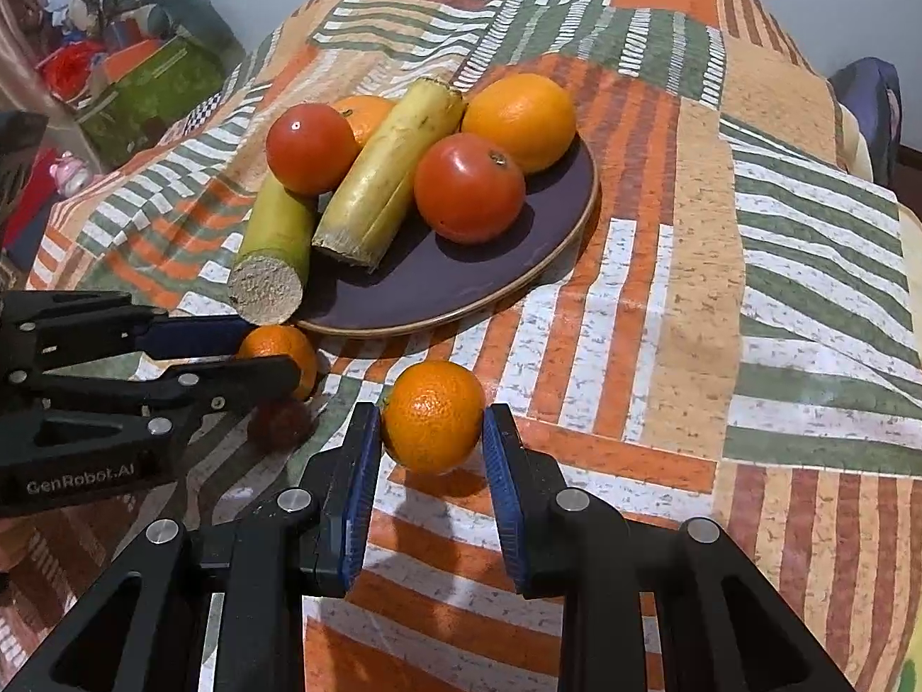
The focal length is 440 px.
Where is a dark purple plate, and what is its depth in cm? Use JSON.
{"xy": [455, 282], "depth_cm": 19.1}
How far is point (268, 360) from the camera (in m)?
0.153
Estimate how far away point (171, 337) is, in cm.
16.0
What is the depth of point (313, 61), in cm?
37.4
